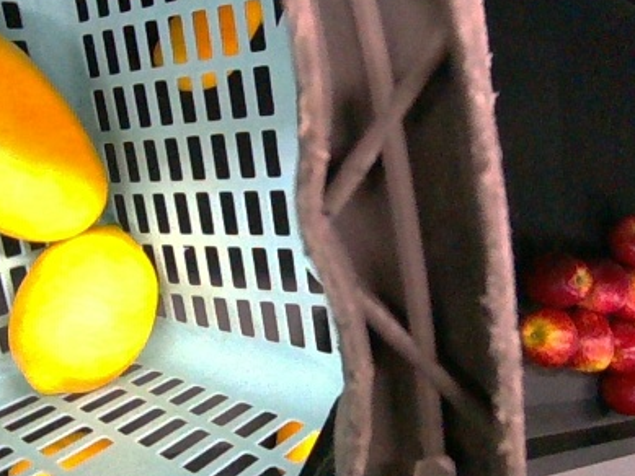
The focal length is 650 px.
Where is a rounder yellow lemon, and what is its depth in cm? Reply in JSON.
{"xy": [88, 297], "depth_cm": 28.2}
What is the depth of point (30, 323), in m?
0.27
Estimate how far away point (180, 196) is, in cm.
29.5
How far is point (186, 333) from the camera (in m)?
0.32
